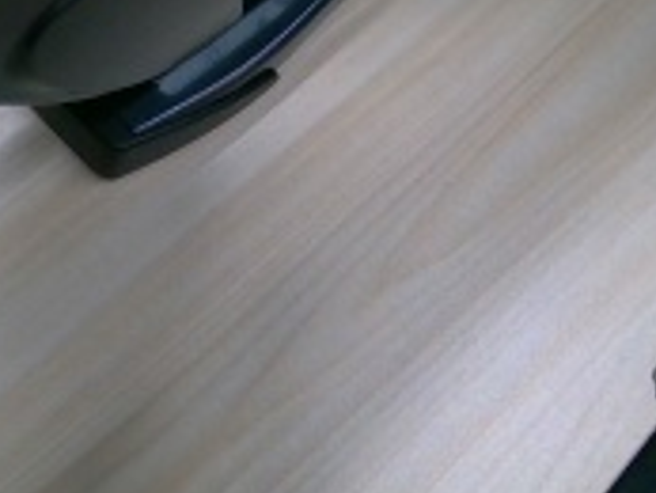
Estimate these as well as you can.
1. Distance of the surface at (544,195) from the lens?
21.7 centimeters
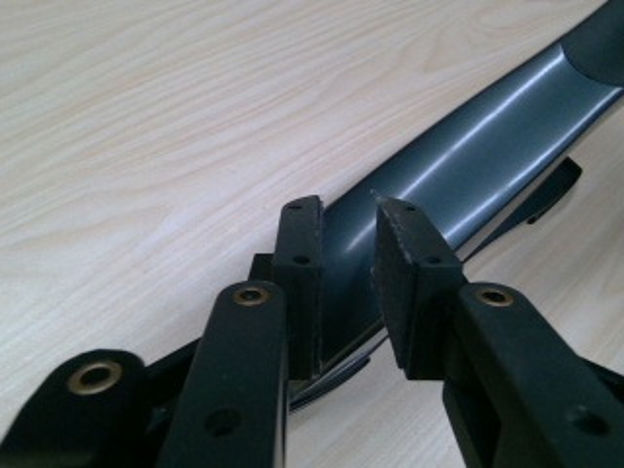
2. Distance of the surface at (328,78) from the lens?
27.5 centimeters
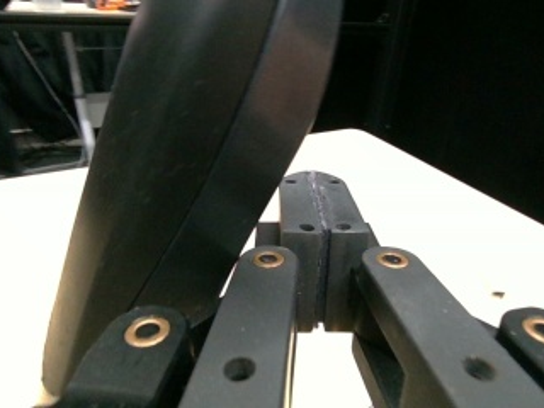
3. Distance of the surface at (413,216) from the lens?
43.9 centimeters
